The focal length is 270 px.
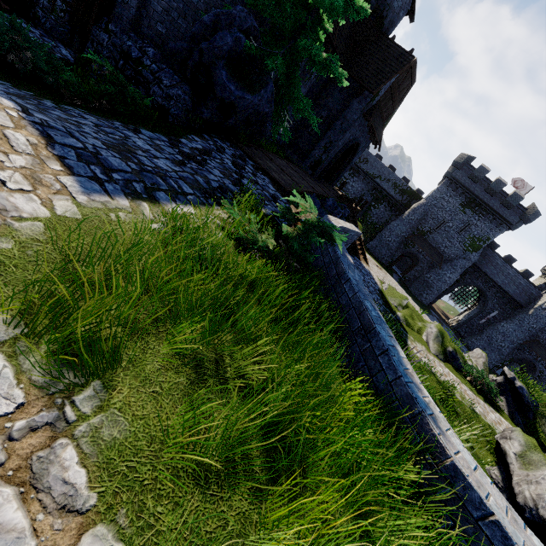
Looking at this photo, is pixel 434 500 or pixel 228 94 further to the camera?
pixel 228 94

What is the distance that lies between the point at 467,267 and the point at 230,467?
45.1m

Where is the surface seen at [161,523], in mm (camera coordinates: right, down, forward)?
(-583, 1312, 1431)

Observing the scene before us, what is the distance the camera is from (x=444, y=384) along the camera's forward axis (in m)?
11.3

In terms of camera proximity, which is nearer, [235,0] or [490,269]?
[235,0]

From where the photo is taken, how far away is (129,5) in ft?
28.7

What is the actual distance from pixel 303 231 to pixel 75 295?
3253 millimetres

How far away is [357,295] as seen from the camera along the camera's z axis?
434cm

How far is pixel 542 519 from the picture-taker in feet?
22.4

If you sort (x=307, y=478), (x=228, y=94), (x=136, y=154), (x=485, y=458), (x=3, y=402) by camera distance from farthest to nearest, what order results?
(x=485, y=458), (x=228, y=94), (x=136, y=154), (x=307, y=478), (x=3, y=402)

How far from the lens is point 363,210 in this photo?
44.6 metres

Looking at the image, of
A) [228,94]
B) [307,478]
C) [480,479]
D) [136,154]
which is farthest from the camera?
[228,94]

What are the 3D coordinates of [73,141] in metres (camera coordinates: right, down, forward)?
(-2.51, -1.66, 3.44)

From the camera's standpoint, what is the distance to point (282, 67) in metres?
9.01

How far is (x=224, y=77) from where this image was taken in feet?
25.8

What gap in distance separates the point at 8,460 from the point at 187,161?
5.54m

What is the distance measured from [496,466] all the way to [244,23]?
629 inches

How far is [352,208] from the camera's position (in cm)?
2241

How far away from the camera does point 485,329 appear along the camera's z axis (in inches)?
1515

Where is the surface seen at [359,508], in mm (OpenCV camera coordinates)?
(719, 1958, 2266)

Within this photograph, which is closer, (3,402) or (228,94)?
(3,402)

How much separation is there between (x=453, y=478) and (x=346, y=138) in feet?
65.2

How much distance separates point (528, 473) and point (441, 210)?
36.8 meters
